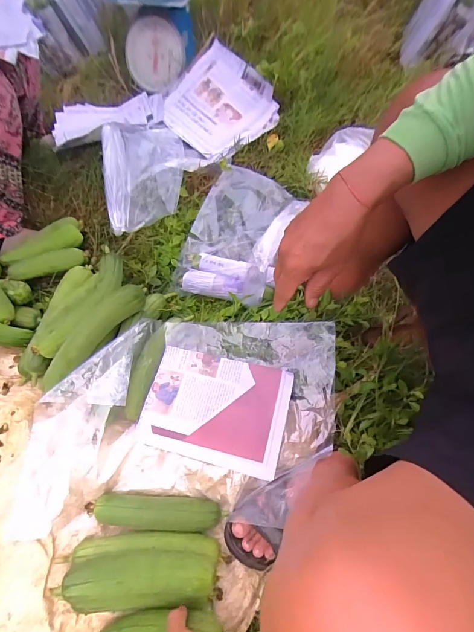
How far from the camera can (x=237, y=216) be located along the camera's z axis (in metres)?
0.830

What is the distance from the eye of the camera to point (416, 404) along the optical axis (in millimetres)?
602

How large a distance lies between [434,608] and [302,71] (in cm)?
124.0

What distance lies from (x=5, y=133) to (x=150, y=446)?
0.672m

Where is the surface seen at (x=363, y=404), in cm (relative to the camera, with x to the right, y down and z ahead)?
(24.8, 17.3, 65.8)

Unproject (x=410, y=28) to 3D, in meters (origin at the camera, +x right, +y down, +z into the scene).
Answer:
(0.585, -0.964, 1.147)

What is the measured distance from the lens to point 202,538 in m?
0.581

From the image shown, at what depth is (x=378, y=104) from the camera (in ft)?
3.359

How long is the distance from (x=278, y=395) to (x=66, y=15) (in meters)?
1.347

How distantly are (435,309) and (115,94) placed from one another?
1.205 meters

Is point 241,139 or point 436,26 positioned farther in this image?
point 436,26

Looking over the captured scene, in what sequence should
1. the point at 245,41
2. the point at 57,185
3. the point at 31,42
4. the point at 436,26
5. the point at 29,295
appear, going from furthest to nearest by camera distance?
the point at 245,41, the point at 436,26, the point at 57,185, the point at 29,295, the point at 31,42

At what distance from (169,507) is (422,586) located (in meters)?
0.483

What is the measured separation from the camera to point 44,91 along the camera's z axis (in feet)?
3.837

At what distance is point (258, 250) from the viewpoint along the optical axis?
0.691 m

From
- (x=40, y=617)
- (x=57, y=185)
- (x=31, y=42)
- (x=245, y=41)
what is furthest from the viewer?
(x=245, y=41)

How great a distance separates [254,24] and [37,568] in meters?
1.635

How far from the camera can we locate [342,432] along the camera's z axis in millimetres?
665

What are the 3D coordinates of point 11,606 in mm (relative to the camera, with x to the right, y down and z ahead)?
(-357, 459, 530)

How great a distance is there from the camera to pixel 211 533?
61.6 cm

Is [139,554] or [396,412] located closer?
[139,554]

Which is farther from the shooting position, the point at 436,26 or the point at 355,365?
the point at 436,26

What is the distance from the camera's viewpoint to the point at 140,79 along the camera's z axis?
3.693ft
